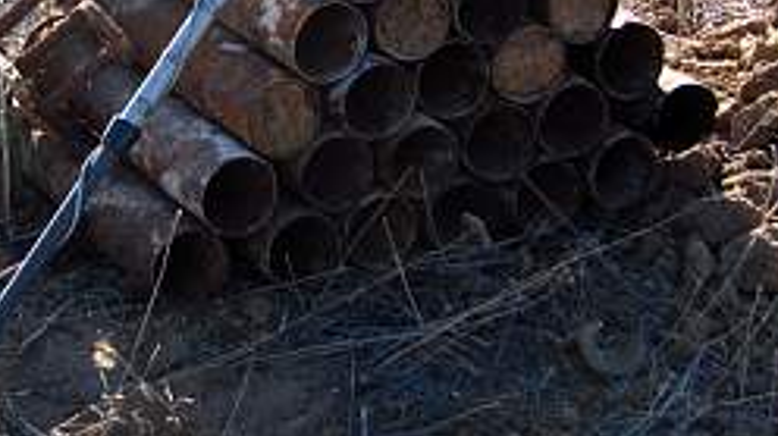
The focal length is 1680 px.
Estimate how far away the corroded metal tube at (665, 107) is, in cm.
367.2
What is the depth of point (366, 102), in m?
3.340
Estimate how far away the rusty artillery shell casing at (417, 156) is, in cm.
344.3
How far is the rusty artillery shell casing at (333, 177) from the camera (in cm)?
339.6
